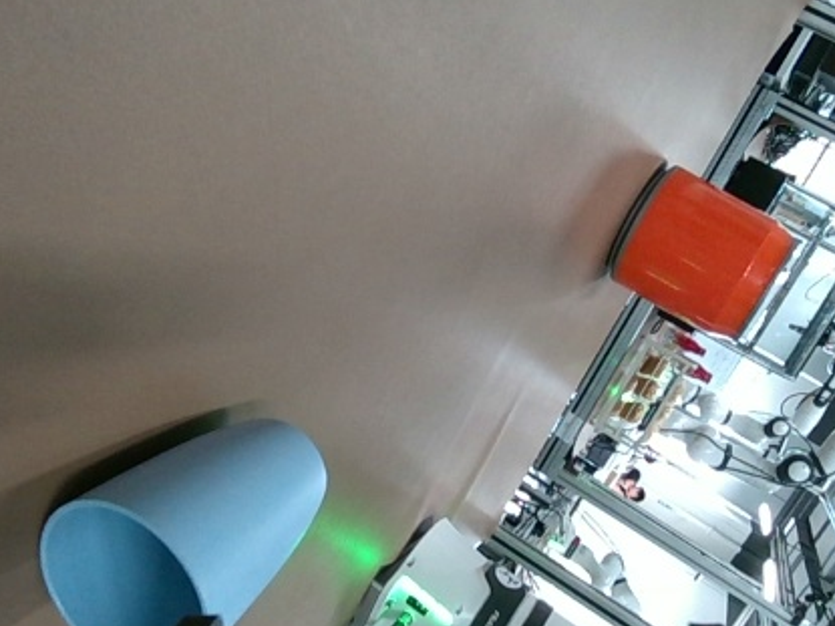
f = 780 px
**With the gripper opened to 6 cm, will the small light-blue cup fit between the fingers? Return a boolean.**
false

